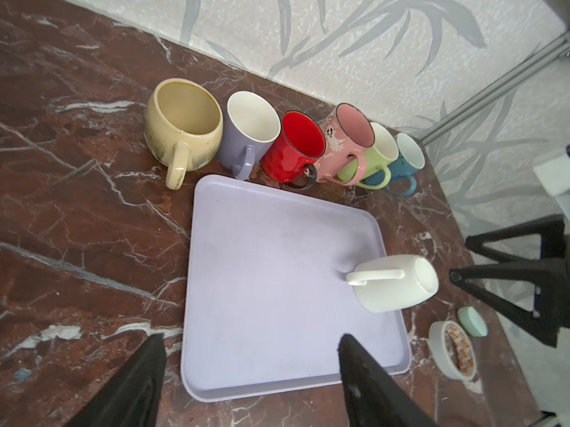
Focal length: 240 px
1. Which direction would be a mistaken instruction for sliding from the handle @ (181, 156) over to the red mug @ (297, 135) in this image, right or left?
left
2. In image pixel coordinates, with x growing rightward, does the tape roll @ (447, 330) have a larger x value than the handle?
yes
3. To grab the cream mug @ (183, 116) from the side while staying clear of the tape roll, approach from its right or left side, camera's view?
left
4. If tape were laid horizontally from the left edge of the picture, which would it reach using less tape, the cream mug @ (183, 116) or the red mug @ (297, 135)?
the cream mug
